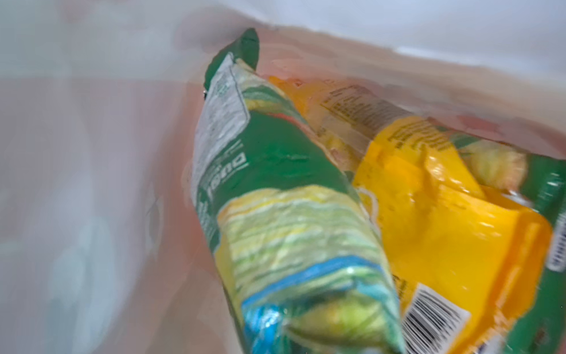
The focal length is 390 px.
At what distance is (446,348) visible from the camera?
14.7cm

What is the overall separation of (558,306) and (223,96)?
0.152m

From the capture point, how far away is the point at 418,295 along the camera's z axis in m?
0.150

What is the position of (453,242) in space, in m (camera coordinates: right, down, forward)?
(0.065, 0.023, 0.143)

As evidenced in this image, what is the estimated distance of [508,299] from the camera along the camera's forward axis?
141 millimetres

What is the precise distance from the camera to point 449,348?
147 millimetres

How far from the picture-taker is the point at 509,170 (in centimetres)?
14.0

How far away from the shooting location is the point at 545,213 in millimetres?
137

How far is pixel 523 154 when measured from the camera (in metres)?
0.141

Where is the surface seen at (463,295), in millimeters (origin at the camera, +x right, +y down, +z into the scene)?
(70, 43, 144)

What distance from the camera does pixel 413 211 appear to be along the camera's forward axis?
0.487ft

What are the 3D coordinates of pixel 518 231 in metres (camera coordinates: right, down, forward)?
(0.086, 0.019, 0.134)

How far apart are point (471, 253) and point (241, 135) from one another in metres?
0.097

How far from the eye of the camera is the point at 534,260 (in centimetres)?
13.7
